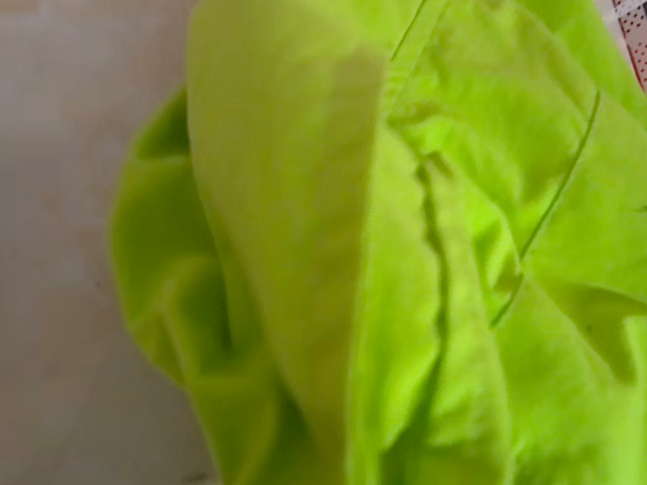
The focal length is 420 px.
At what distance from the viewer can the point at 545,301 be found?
0.363 ft

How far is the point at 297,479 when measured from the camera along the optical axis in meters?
0.073

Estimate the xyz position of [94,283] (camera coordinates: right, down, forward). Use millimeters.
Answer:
(-61, 10, 117)

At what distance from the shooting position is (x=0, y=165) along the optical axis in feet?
0.368

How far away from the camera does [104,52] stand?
13.1 cm

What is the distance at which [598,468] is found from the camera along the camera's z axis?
3.64 inches

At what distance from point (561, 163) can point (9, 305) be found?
160mm

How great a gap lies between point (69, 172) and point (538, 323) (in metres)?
0.131

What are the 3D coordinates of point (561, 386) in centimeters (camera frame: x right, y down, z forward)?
(5.8, 3.3, 9.9)

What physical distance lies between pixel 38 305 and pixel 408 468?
0.096m

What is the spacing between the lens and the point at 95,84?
0.419 feet

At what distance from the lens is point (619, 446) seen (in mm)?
96

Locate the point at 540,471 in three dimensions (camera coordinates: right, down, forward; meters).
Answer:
(0.049, 0.048, 0.091)

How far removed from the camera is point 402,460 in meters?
0.077

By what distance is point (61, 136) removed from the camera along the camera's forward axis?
0.120 metres
